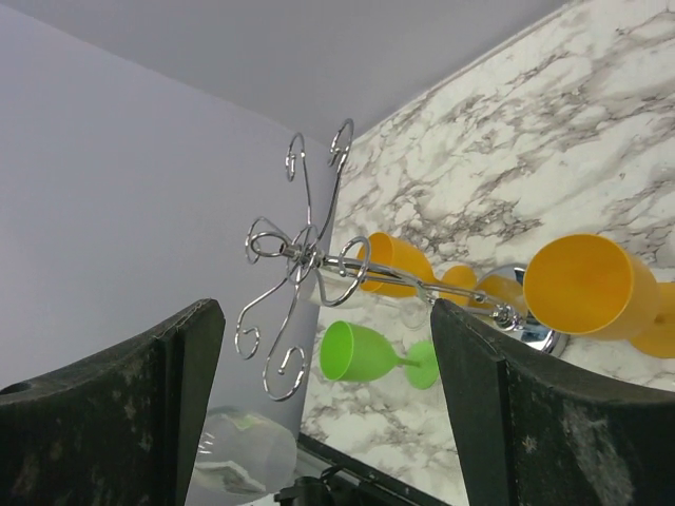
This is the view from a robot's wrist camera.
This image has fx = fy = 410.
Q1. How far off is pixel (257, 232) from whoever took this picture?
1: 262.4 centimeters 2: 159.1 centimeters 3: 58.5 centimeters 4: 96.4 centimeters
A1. 4

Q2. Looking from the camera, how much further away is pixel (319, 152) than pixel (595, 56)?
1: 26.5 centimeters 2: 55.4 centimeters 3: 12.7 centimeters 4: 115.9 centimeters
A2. 2

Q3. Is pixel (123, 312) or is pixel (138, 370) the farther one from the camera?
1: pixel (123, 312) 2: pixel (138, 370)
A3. 1

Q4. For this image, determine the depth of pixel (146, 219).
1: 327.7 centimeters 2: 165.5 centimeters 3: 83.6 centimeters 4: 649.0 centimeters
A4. 3

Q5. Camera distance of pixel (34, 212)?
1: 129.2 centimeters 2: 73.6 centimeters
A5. 2

